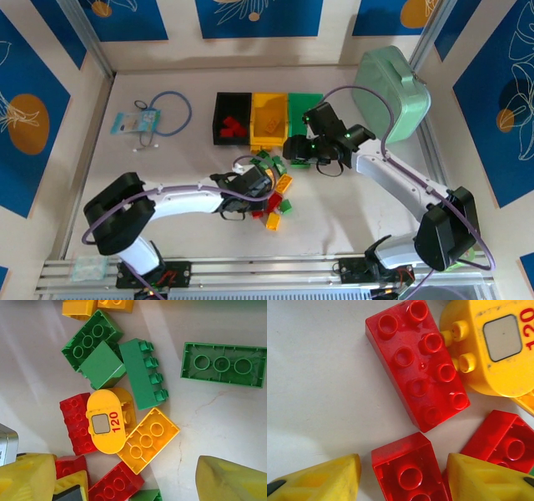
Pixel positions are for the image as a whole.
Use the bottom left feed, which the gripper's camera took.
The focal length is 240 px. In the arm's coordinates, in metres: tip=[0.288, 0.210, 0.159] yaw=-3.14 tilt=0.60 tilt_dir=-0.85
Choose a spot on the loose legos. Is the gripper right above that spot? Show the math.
Loose legos: pixel (148, 439)
Spot straight below the gripper: (186, 414)
Offset right in the image ≈ -0.033 m
Offset up in the image ≈ -0.024 m
Image right, in the arm's axes = (cos(yaw), sin(yaw)) = (cos(-3.14), sin(-3.14)) = (-1.000, -0.002)
Image up, in the arm's axes = (-sin(yaw), cos(yaw)) = (0.002, -1.000)
Move = offset right × image right + offset up × image up = -0.033 × (-1.000, -0.002) + (-0.024) × (0.002, -1.000) = (0.033, 0.024) m
Goal = tip + move = (0.288, 0.210) + (0.033, 0.024) = (0.321, 0.234) m
Length of the move = √(0.033² + 0.024²) = 0.041 m
Lined up (within 0.02 m)? 0.041 ≥ 0.02, so no
